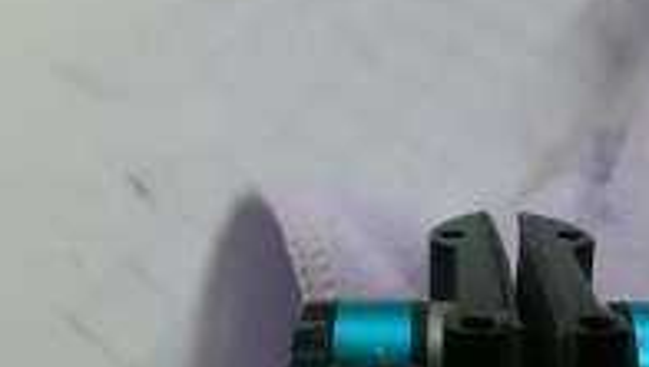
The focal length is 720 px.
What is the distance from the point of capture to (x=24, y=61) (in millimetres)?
265

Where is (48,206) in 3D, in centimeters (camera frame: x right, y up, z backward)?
(-8.0, -0.7, -22.6)

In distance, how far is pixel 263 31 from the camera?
0.893 ft

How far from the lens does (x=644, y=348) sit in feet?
0.254

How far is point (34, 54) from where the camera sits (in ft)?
0.873

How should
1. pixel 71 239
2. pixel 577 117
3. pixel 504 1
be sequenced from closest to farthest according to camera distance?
pixel 71 239, pixel 577 117, pixel 504 1

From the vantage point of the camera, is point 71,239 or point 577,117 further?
point 577,117

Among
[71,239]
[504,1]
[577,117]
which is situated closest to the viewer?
[71,239]

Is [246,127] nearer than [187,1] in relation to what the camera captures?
Yes

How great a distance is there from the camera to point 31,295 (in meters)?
0.207

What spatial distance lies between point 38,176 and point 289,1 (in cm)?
11.2

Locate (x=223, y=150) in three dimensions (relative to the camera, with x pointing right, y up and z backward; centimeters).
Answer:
(-3.1, 1.0, -23.6)

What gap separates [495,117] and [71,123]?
0.453 ft

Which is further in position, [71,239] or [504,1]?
[504,1]

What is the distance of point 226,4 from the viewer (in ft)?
0.927

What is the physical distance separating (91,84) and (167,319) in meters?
0.096

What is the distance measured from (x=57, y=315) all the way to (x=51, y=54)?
10.4 cm

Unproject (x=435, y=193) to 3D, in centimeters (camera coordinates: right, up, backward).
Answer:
(3.5, -0.3, -22.1)

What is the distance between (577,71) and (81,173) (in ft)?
0.563

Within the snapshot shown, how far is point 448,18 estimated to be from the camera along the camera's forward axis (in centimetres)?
27.7

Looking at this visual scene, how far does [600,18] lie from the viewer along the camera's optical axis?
0.897ft

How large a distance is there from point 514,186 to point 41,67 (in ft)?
0.539

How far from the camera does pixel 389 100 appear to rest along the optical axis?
0.813 ft
